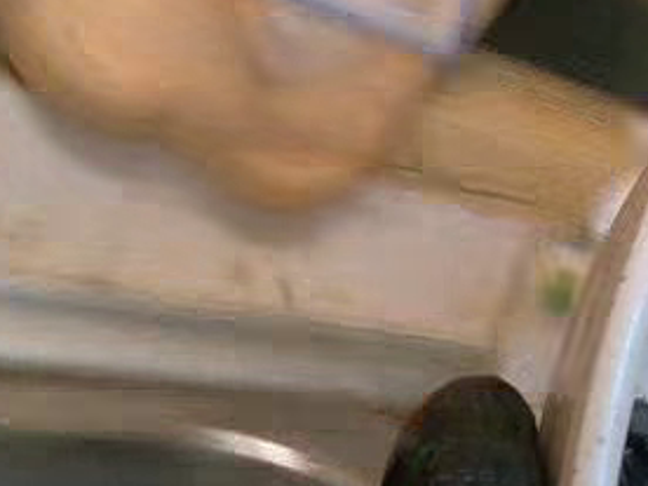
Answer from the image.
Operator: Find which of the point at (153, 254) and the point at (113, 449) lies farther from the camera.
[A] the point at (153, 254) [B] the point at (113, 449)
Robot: [A]
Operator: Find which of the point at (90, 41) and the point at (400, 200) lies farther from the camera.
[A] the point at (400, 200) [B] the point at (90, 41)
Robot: [A]
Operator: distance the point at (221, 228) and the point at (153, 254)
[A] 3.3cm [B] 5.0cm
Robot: [A]
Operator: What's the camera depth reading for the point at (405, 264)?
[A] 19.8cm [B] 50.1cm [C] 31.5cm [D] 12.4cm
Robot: [B]
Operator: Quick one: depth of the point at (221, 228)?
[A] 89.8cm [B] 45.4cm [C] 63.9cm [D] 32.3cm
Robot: [B]
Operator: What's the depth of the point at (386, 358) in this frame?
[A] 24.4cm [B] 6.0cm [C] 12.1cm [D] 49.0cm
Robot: [D]
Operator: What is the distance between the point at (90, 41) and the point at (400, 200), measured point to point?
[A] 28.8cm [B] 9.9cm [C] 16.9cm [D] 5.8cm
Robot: [C]
